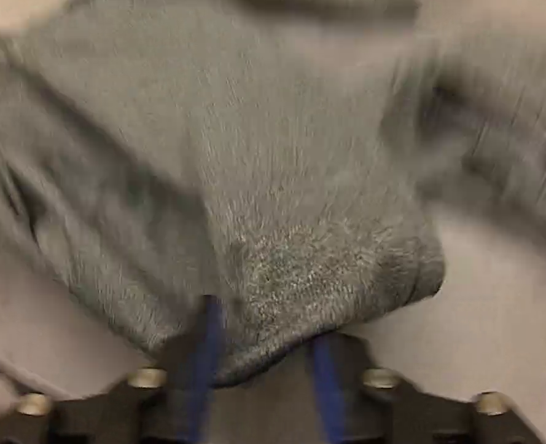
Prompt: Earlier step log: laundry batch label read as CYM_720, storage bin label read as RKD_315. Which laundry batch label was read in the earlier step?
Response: The laundry batch label was CYM_720.

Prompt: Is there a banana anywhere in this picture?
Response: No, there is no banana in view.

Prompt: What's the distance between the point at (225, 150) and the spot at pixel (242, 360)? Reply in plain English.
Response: The estimated distance from the spot at pixel (242, 360) to the point at (225, 150) is 6.2 cm.

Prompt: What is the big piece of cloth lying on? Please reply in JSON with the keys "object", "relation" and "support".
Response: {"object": "grey cloth", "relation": "on", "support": "pale flat surface"}

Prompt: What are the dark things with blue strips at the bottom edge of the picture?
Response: They look like the two fingers of the gripper.

